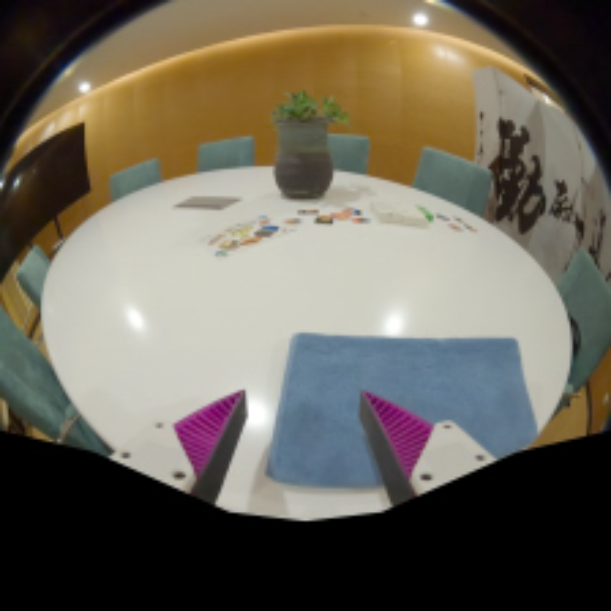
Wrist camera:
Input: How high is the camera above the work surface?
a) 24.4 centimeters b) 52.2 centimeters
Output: a
